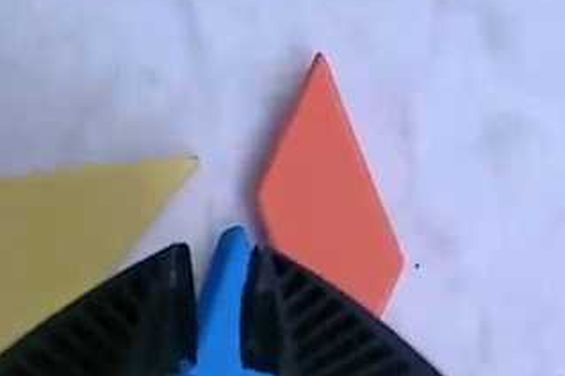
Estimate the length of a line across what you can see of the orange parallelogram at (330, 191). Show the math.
Actual size ≈ 2.7 cm
Edges: (260, 219), (372, 175)
Size in the image = sqrt((372 - 260)^2 + (219 - 175)^2) = 120 px
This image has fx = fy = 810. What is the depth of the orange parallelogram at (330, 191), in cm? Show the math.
Depth = focal length * actual size / size in the image = 810 * 2.7 / 120 = 18.2 cm
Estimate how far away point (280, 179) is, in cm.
17.8
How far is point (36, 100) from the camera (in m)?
0.189
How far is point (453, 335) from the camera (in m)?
0.177
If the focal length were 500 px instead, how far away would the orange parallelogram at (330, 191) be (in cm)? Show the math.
Depth = focal length * actual size / size in the image = 500 * 2.7 / 120 = 11.2 cm
